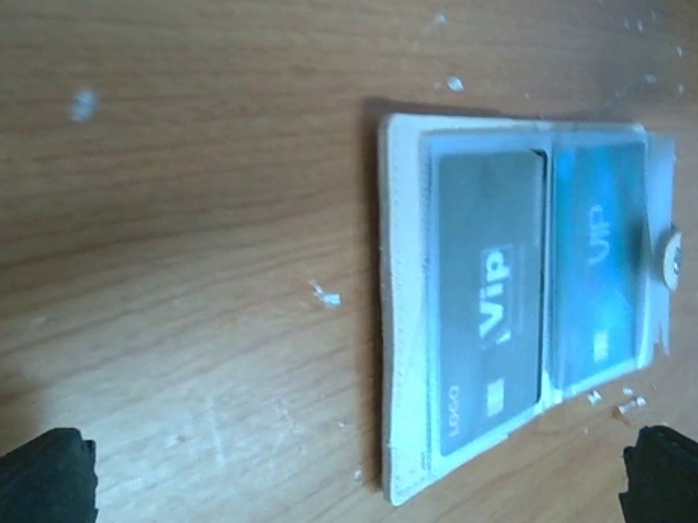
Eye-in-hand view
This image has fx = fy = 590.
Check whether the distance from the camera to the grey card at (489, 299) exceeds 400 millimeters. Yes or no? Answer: no
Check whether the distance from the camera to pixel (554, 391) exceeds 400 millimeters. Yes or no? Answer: no
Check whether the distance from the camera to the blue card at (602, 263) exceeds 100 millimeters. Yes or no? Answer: yes
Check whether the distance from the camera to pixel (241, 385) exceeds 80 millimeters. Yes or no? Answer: yes
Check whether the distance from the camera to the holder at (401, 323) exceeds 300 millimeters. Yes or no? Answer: no
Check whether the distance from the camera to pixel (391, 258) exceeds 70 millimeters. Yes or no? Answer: yes
